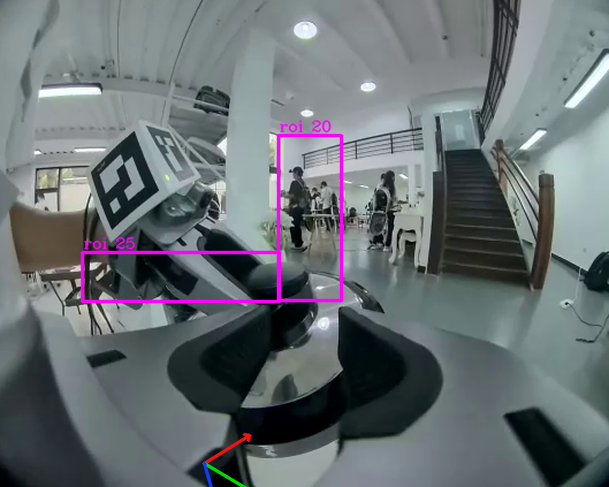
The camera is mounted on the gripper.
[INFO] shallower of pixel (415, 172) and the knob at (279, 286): the knob at (279, 286)
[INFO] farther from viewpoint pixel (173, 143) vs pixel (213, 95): pixel (213, 95)
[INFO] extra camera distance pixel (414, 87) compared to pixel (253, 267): 3.9m
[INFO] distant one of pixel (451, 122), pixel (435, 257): pixel (451, 122)
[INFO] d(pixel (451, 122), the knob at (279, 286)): 8.3m
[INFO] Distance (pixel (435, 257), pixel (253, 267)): 2.4m
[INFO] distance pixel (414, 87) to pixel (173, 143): 7.8m
